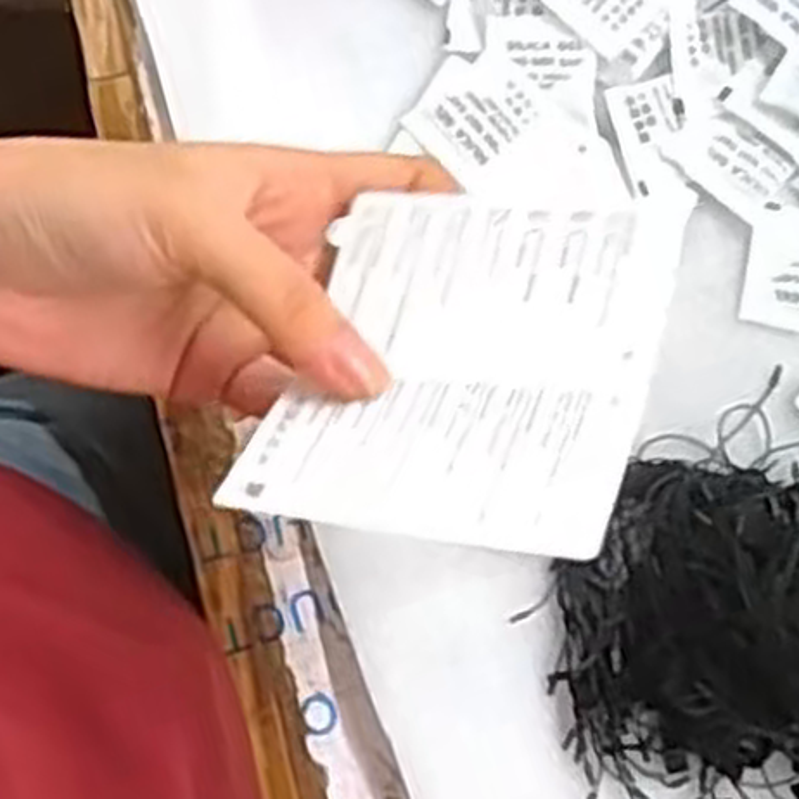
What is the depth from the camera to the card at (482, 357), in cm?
31.9
